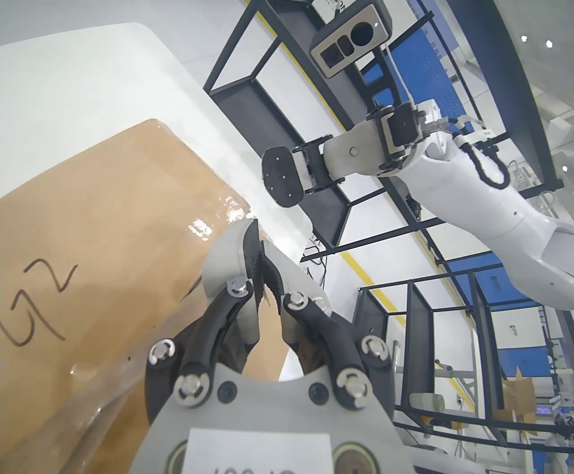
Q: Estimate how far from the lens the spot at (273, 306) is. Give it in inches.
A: 9 inches
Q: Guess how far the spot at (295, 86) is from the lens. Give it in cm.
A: 212 centimetres
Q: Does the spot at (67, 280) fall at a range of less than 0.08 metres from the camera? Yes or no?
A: no
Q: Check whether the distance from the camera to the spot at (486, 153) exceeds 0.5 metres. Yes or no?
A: no
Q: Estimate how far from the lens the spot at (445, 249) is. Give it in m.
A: 3.15 metres
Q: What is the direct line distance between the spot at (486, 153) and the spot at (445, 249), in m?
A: 3.79 metres
